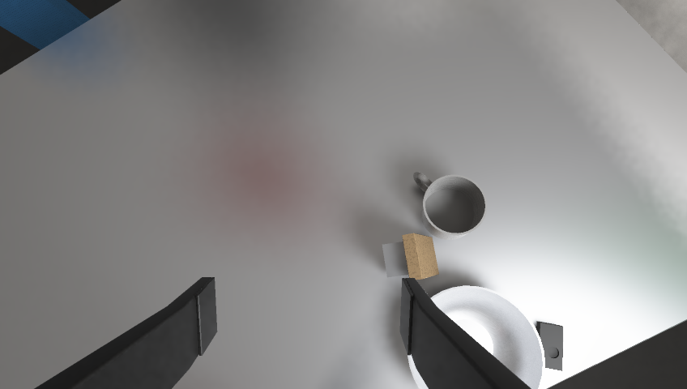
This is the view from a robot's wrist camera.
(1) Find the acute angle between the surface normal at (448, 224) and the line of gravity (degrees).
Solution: about 0°
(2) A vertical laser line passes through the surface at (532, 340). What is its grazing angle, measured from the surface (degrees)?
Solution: about 24°
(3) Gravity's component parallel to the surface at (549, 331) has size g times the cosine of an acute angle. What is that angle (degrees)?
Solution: about 90°
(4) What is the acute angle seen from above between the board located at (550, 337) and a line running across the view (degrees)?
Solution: about 81°
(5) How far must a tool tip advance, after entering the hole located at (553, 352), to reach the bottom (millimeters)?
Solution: about 4 mm
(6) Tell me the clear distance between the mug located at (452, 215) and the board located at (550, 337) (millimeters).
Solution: about 164 mm
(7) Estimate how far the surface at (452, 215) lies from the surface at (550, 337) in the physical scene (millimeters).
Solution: about 225 mm
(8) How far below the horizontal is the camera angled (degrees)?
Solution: about 74°
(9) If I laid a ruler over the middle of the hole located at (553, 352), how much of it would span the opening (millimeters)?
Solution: about 16 mm
